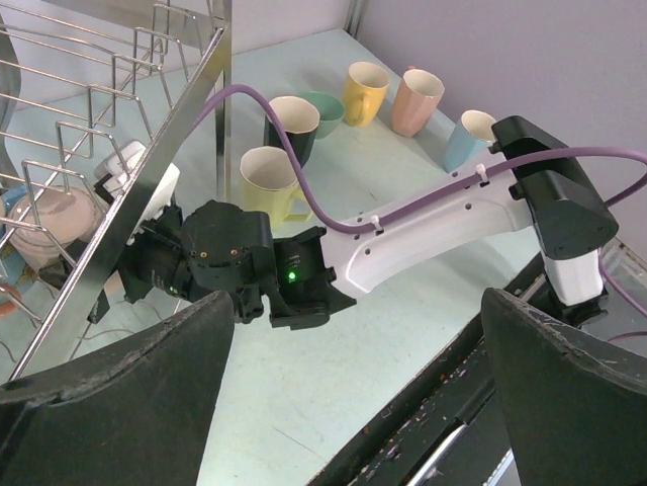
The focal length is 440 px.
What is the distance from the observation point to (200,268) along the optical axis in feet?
1.11

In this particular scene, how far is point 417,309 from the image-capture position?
2.146 ft

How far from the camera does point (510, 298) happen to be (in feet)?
0.40

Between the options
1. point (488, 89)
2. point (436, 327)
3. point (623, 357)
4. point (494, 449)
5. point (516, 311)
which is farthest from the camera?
point (488, 89)

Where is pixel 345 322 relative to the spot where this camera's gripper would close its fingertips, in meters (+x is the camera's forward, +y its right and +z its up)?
(0.469, 0.021, -0.095)

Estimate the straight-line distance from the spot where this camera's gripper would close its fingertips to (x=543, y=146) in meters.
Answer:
0.28

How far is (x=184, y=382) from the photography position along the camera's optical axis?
0.11 metres

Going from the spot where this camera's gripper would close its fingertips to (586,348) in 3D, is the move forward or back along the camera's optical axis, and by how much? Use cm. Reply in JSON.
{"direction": "back", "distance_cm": 6.4}

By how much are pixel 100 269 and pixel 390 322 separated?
47.4 centimetres

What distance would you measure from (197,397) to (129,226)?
5.99 inches

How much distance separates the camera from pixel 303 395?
55.1 centimetres

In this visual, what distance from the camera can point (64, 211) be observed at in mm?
432

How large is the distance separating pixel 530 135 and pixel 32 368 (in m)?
0.35

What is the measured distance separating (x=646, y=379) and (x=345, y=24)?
3.780 ft

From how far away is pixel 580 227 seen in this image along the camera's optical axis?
1.098 feet

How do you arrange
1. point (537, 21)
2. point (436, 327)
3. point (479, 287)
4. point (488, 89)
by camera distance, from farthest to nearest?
point (488, 89)
point (537, 21)
point (479, 287)
point (436, 327)

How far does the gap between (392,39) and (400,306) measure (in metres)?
0.69

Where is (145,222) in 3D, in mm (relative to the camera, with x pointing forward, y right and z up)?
(400, -158, 18)

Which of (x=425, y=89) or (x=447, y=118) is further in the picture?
(x=447, y=118)

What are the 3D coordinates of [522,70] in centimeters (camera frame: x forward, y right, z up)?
(82.1, 39.1, 33.9)

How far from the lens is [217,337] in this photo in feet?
0.44

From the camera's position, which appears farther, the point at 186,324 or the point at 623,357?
the point at 186,324

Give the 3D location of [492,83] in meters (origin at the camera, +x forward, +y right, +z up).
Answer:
(0.881, 0.355, 0.333)

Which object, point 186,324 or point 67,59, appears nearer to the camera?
point 186,324

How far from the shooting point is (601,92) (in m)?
0.73

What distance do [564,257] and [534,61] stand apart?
58.1 centimetres

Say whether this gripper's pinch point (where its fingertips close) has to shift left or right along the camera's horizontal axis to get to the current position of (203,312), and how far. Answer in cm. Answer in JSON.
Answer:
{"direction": "left", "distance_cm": 4.4}
